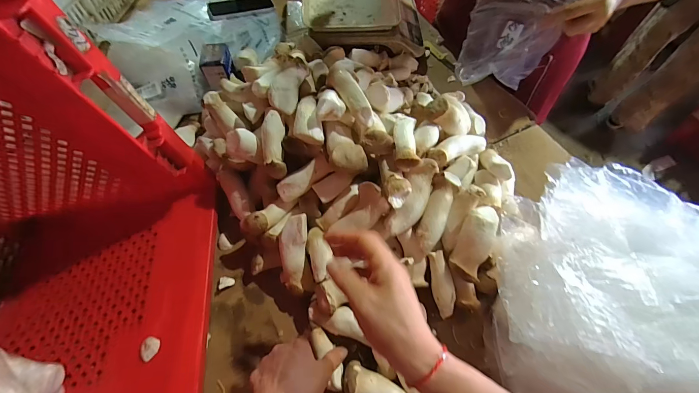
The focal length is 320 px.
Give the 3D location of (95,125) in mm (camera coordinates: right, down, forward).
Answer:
(-291, -81, 366)

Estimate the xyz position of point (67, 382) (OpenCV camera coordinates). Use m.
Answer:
(-0.364, 0.240, 0.413)

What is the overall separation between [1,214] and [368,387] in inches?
22.43

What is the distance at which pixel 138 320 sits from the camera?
1.465 ft

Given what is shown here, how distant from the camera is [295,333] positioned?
1.494ft

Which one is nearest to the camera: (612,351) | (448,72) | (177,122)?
(612,351)

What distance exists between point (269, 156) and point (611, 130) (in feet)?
6.453

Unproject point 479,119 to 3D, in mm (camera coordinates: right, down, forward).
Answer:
(245, -146, 602)

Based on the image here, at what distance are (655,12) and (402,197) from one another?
1789 mm

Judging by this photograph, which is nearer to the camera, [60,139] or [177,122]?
[60,139]

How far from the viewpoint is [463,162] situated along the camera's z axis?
486 millimetres

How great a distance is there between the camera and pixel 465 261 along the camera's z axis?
0.428 meters

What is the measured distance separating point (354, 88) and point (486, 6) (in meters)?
0.326

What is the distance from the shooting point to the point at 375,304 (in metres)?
0.262

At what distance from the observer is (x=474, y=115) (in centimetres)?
60.3

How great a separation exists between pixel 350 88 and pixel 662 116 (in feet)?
6.275

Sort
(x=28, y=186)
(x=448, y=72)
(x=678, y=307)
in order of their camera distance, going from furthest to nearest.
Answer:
(x=448, y=72) > (x=28, y=186) > (x=678, y=307)

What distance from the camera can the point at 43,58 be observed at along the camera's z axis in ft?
0.960

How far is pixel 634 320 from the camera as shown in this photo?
30.0cm

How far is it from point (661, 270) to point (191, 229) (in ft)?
1.967

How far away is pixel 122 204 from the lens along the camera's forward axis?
1.574 ft

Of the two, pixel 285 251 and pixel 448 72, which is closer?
pixel 285 251
